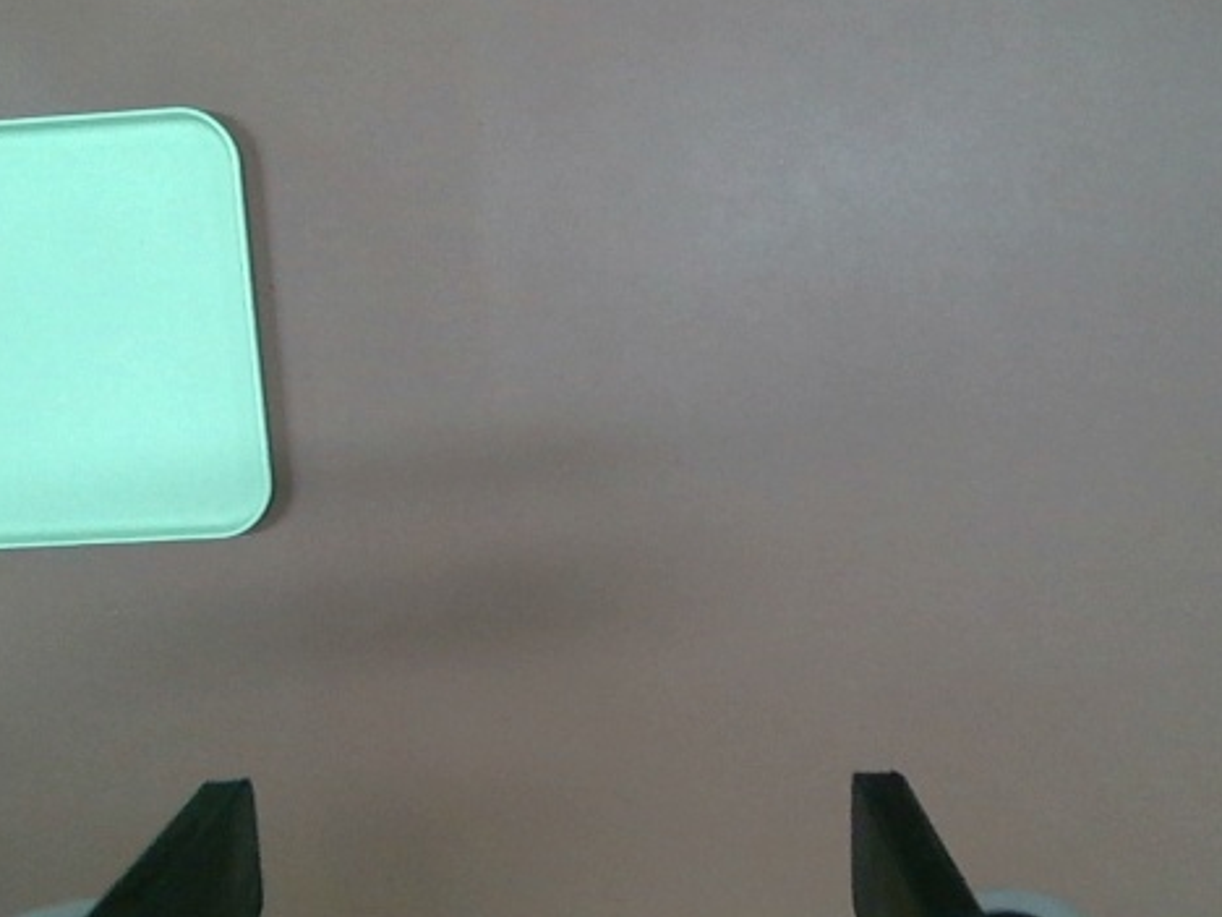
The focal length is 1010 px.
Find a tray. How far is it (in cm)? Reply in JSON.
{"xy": [22, 364], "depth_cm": 63.3}
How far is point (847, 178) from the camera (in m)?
0.60
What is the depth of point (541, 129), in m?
0.61
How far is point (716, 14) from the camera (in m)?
0.59
